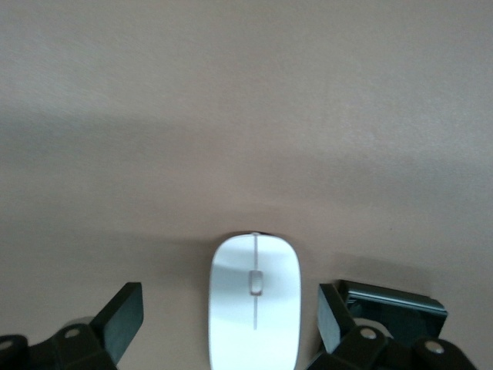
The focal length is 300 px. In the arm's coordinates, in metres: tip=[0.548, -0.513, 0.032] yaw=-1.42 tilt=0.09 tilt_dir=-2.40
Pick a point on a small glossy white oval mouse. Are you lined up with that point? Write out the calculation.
Small glossy white oval mouse: pixel (255, 302)
Going straight down, the gripper lands at: (230, 285)
Error right in the image ≈ 0.015 m
Error up in the image ≈ -0.010 m
Image right, in the arm's axes = (cos(yaw), sin(yaw)) = (cos(-1.42), sin(-1.42)) = (0.150, -0.989)
Image up, in the arm's axes = (-sin(yaw), cos(yaw)) = (0.989, 0.150)
Move = error right × image right + error up × image up = 0.015 × (0.150, -0.989) + (-0.010) × (0.989, 0.150) = (-0.008, -0.016) m
Target = tip + move = (0.548, -0.513) + (-0.008, -0.016) = (0.540, -0.529) m
Length of the move = √((-0.008)² + (-0.016)²) = 0.018 m
Lined up (within 0.02 m)? 0.018 < 0.02, so yes
